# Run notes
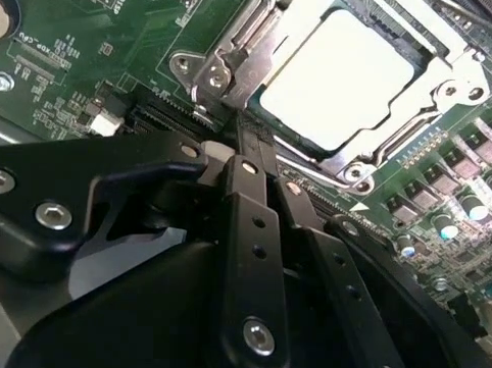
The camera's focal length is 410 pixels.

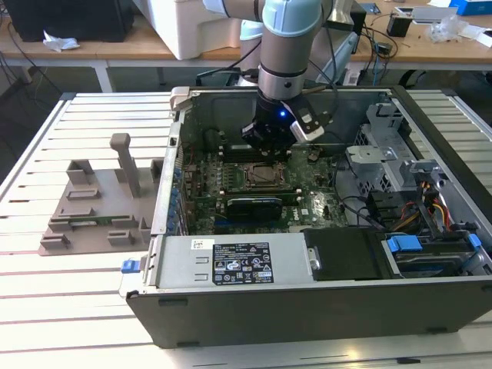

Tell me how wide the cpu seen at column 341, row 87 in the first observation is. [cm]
4.4
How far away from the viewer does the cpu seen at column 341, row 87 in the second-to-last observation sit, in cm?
14.4
